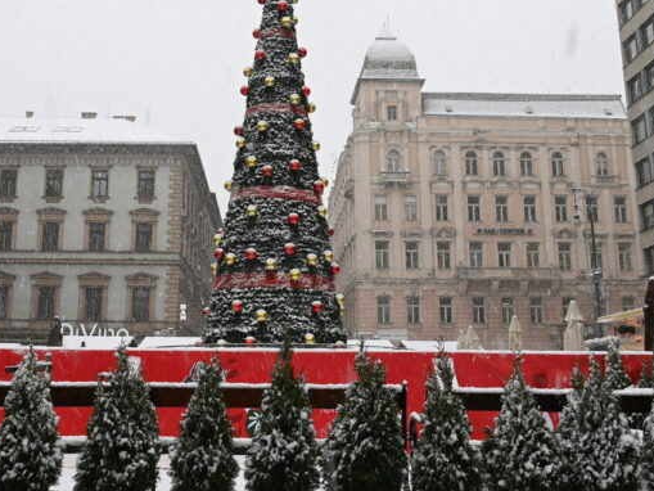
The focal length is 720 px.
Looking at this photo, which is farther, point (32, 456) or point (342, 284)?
point (342, 284)

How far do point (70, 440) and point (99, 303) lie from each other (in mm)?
37635

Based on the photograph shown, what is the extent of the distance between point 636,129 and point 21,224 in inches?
1491

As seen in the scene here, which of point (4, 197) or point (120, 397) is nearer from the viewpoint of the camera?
point (120, 397)

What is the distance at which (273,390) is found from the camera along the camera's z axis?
225 inches

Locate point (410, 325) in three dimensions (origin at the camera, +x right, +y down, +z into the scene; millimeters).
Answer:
(6076, 5878, 53552)

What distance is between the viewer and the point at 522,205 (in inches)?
2231

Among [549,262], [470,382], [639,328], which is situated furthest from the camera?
[549,262]

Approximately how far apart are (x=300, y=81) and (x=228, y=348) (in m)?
4.98

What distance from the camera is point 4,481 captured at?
523 cm

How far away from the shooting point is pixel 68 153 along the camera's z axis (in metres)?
44.8

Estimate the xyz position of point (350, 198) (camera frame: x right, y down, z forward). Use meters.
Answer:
(1.91, -3.96, 60.90)

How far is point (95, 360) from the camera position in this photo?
11.2 metres

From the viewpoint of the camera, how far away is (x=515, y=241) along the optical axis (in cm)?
5571

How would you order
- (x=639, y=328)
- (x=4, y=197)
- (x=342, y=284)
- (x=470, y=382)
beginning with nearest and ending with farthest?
(x=470, y=382), (x=639, y=328), (x=4, y=197), (x=342, y=284)

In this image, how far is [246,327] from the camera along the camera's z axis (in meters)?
11.7

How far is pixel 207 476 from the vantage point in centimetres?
536

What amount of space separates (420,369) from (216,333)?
3.35 meters

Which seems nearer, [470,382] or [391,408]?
[391,408]

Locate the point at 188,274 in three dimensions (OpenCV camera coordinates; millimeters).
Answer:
(-9476, 1971, 48641)

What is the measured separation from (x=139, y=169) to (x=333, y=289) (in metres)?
34.7

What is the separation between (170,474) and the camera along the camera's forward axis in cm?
549

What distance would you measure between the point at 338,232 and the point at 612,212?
26.0m
